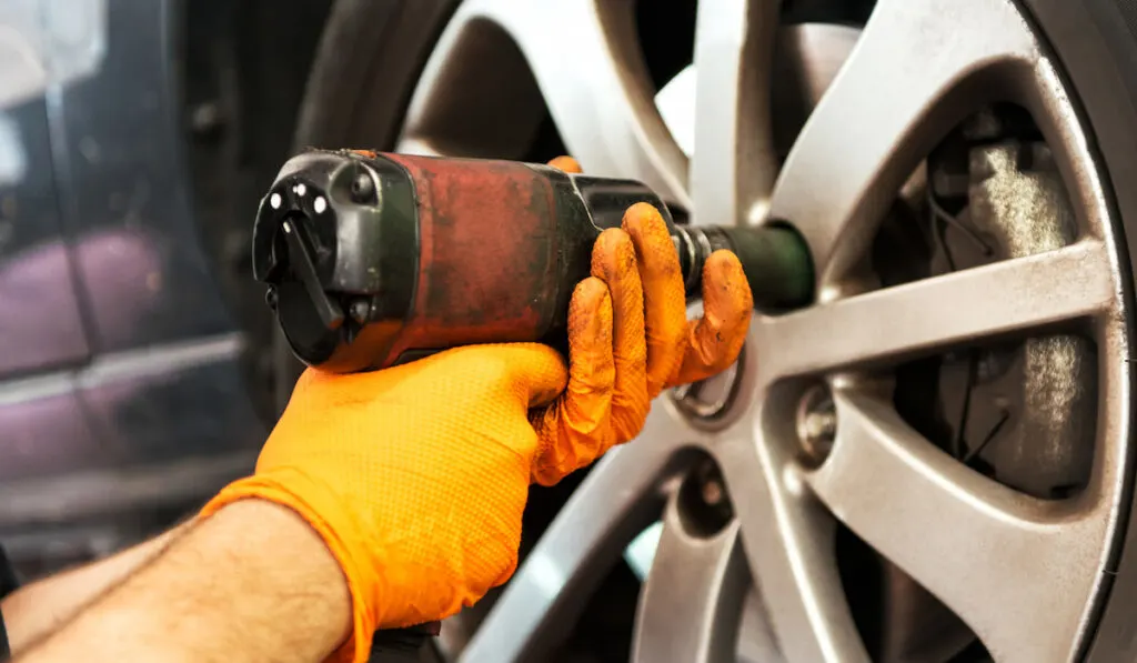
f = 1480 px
point-to-point distance the lug nut at column 816, row 423–the wheel spoke at column 938, row 313 (cm) ... 8.0
